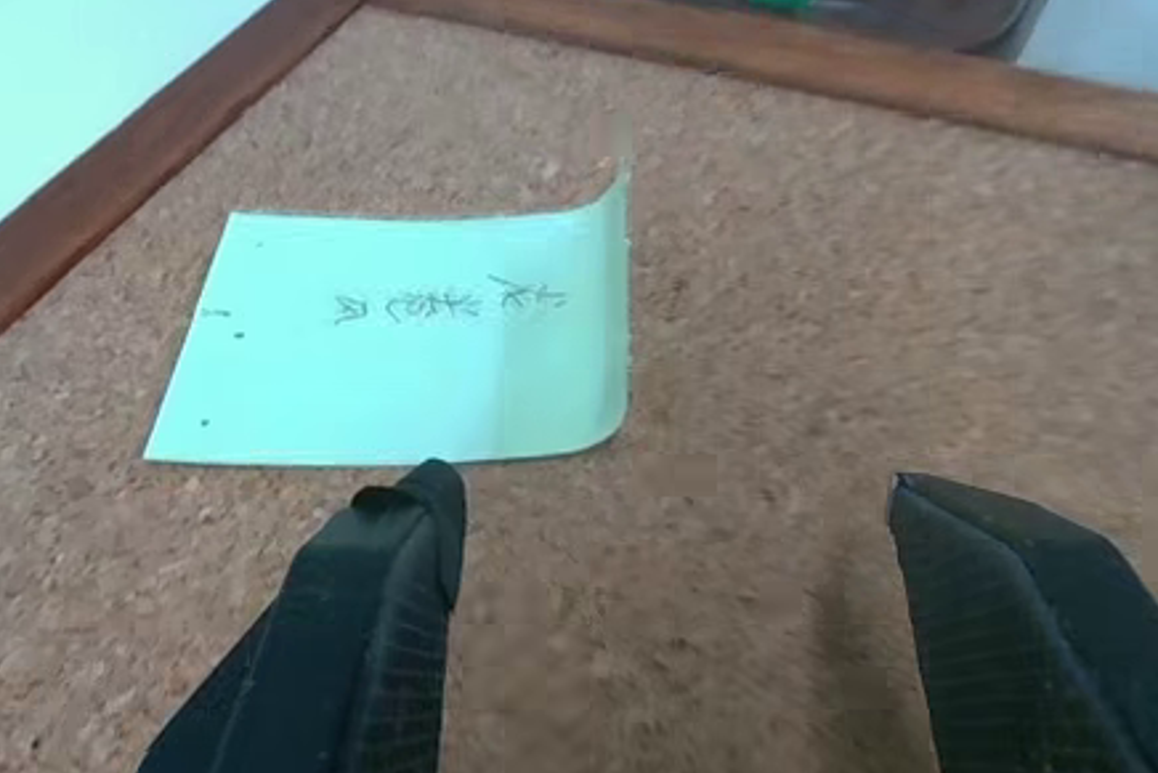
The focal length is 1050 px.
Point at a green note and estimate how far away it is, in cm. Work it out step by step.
Pixel: (351, 338)
Opposite edges: (187, 340), (627, 310)
Apparent size = √((627 - 187)² + (340 - 310)²) = 441 px
Physical size ≈ 6.5 cm
Distance from the camera = focal length · physical size / apparent size = 1050 · 6.5 / 441 = 15.5 cm
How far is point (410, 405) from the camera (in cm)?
14.5
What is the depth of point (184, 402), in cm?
14.7
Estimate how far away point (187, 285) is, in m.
0.16
